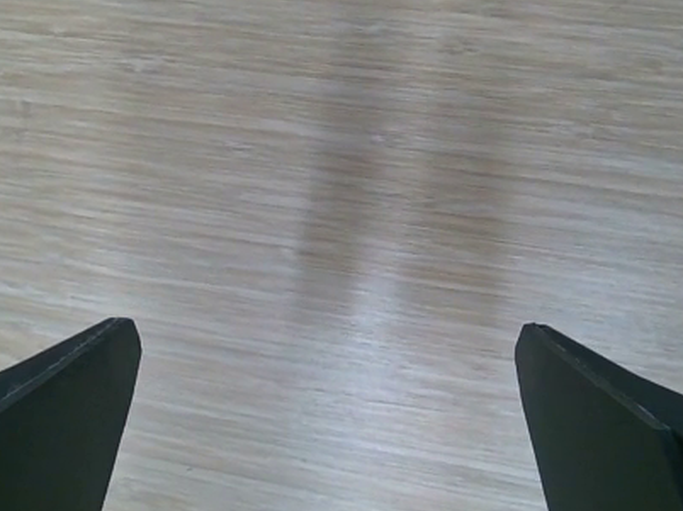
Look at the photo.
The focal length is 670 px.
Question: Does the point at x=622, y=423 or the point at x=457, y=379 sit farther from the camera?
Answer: the point at x=457, y=379

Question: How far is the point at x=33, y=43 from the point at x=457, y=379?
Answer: 22.3cm

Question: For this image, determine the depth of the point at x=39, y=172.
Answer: 28.2cm

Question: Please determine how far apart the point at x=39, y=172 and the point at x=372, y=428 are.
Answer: 17.7cm

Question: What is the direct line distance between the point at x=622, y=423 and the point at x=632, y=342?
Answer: 16.9cm

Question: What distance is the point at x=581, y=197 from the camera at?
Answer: 24.7cm

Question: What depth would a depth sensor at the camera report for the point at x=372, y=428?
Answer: 27.0cm

